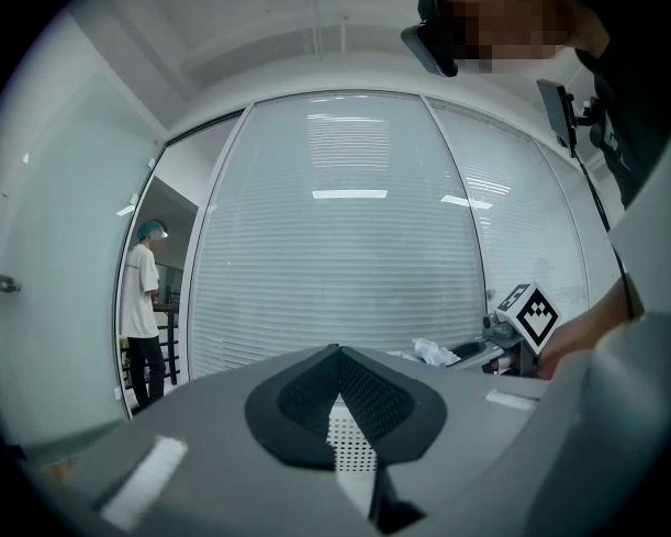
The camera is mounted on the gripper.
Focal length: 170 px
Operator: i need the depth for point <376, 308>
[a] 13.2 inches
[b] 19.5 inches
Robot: [b] 19.5 inches
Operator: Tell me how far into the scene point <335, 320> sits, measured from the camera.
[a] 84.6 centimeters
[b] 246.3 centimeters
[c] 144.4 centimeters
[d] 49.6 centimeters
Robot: [d] 49.6 centimeters
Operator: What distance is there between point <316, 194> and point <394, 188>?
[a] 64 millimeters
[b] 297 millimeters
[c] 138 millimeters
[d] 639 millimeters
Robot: [b] 297 millimeters
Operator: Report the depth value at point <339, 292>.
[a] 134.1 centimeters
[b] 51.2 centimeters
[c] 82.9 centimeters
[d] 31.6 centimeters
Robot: [b] 51.2 centimeters
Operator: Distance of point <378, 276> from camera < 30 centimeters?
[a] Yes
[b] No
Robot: [b] No
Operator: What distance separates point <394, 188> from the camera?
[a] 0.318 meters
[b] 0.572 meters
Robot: [b] 0.572 meters
